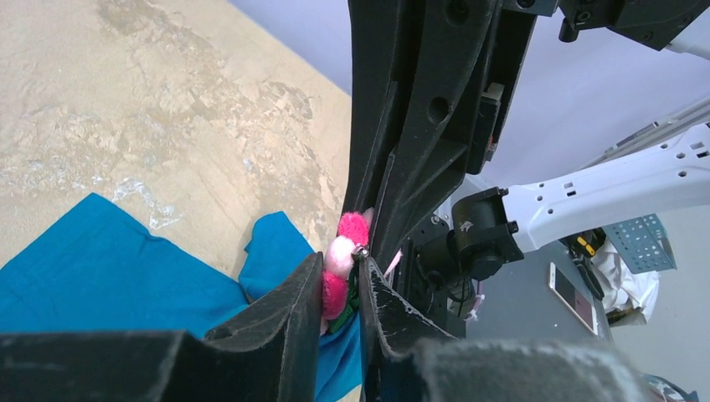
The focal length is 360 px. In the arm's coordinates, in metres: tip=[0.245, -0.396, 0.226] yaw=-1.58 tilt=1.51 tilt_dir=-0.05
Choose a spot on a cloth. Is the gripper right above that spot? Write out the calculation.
Cloth: at (100, 276)
Going straight down, the gripper lands at: (341, 262)
Offset right in the picture ≈ -0.090 m
Offset up in the picture ≈ 0.051 m (measured in the arm's xy plane; from this camera angle, the point appears below the landing spot)
Picture right, in the arm's axes = (cos(yaw), sin(yaw)) = (cos(-1.58), sin(-1.58)) = (-0.009, -1.000)
Picture up, in the arm's axes = (-sin(yaw), cos(yaw)) = (1.000, -0.009)
Move = offset right · picture right + offset up · picture up = -0.090 · (-0.009, -1.000) + 0.051 · (1.000, -0.009) = (0.052, 0.090) m
New position = tip + move = (0.245, -0.396) + (0.052, 0.090) = (0.297, -0.306) m
Distance to move = √(0.052² + 0.090²) = 0.104 m
Lined up (within 0.02 m)? 0.104 ≥ 0.02, so no
